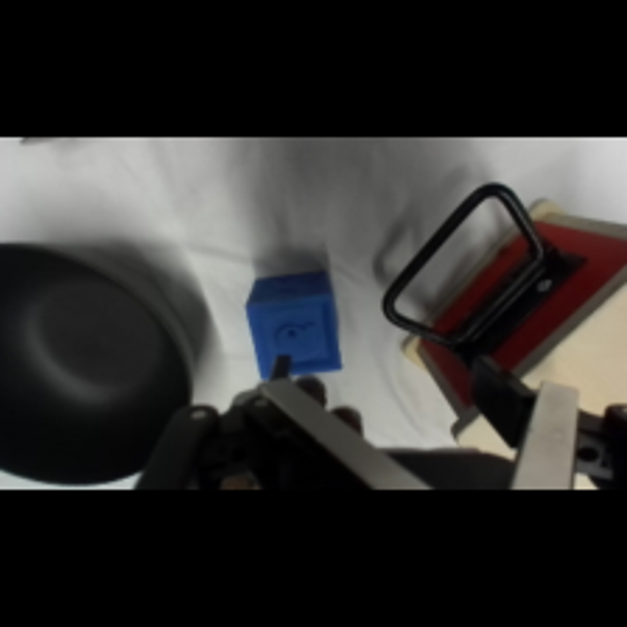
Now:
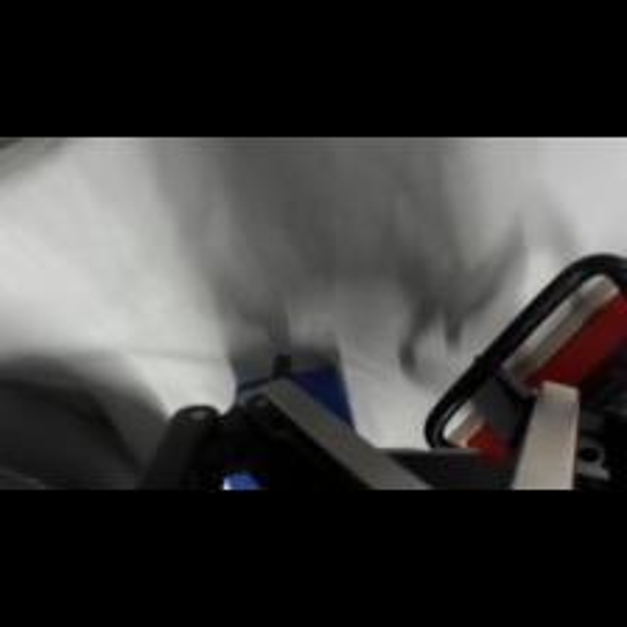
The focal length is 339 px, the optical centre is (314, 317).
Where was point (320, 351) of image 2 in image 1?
[315, 256]
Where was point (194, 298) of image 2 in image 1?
[232, 209]
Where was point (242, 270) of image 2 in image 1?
[266, 191]
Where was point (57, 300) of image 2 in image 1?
[141, 203]
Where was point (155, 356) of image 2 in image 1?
[201, 251]
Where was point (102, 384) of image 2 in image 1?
[162, 270]
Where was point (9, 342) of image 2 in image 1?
[105, 232]
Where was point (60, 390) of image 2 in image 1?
[133, 271]
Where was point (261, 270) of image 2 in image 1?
[279, 192]
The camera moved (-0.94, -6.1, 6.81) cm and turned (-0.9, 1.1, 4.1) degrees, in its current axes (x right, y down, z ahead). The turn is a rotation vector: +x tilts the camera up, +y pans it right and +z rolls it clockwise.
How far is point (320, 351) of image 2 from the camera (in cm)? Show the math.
Same point in image 1: (315, 256)
Lens distortion: small
Corrected for the turn = (315, 256) rotated by (0.9, -1.1, -4.1) degrees = (304, 251)
Parallax in y = 251 - 351 = -100 px
Pixels from centre = 251 - 317 = -66 px
Depth = (focal length * move down - pixels from centre * move ahead) / parallax = (339 * (-6.1) - (-66) * 6.81) / (-100) = (-2067.9 - (-449.46)) / (-100) = -1618.44 / (-100) = 16.2 cm
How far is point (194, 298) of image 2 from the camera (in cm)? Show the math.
Same point in image 1: (232, 209)
Lens distortion: small
Corrected for the turn = (232, 209) rotated by (0.9, -1.1, -4.1) degrees = (217, 209)
Parallax in y = 209 - 298 = -89 px
Pixels from centre = 209 - 317 = -108 px
Depth = (focal length * move down - pixels from centre * move ahead) / parallax = (339 * (-6.1) - (-108) * 6.81) / (-89) = (-2067.9 - (-735.48)) / (-89) = -1332.42 / (-89) = 15.0 cm
